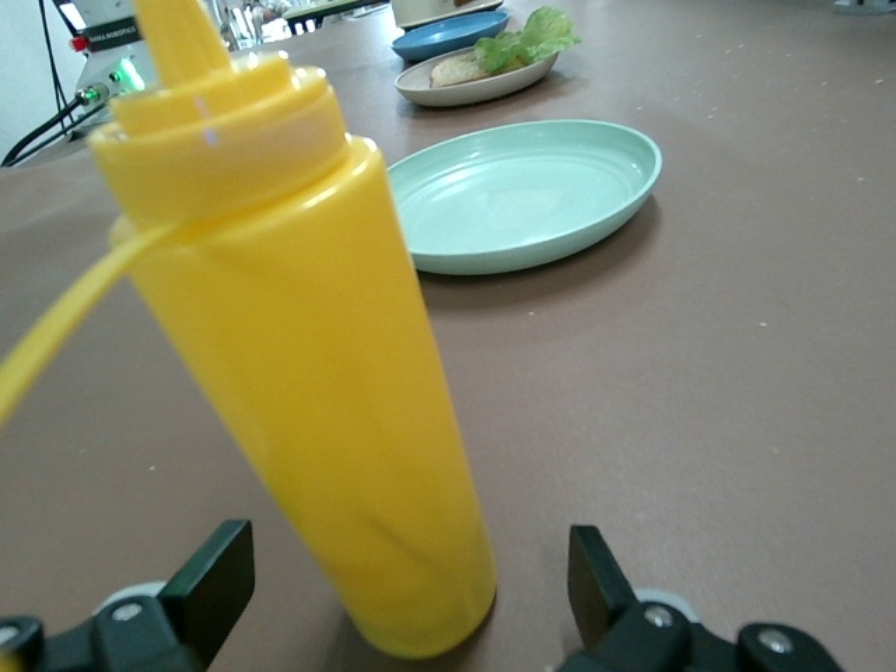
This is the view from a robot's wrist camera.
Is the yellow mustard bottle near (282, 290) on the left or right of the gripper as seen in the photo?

left

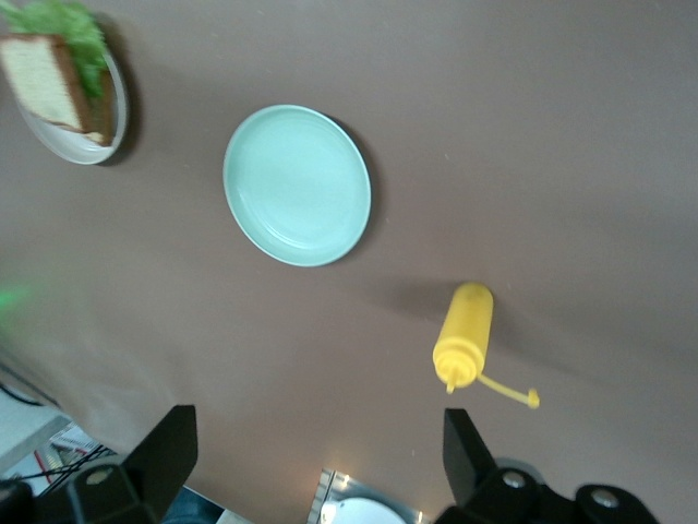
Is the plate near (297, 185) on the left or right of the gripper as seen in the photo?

left

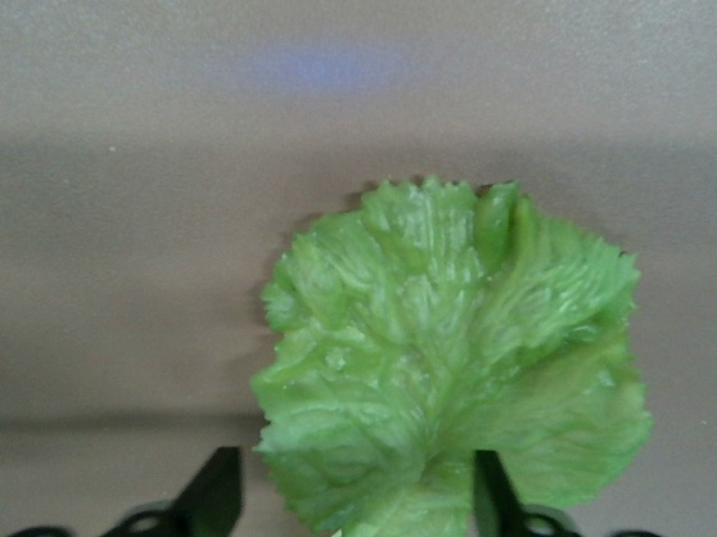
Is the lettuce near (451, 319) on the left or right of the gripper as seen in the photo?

right

